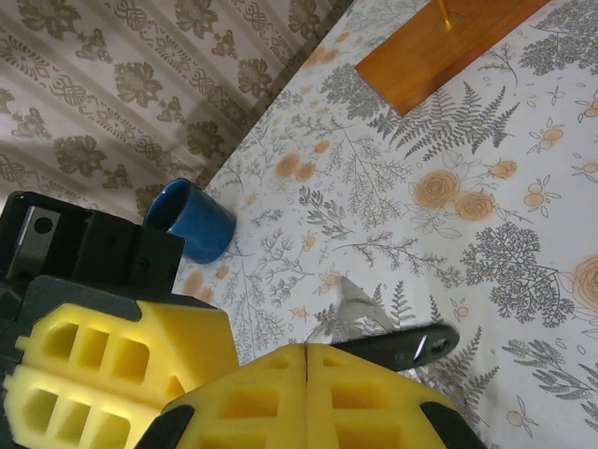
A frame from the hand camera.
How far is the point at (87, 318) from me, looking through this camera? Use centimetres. Depth: 10.4 centimetres.
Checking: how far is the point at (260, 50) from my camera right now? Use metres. Approximately 0.638 metres.
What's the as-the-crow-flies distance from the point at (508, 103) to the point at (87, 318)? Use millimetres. It comes to 367 millimetres.
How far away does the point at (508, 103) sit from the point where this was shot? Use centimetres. I'd estimate 33.2 centimetres.
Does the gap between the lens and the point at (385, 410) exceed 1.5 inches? yep
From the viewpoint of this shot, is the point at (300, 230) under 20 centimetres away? nope
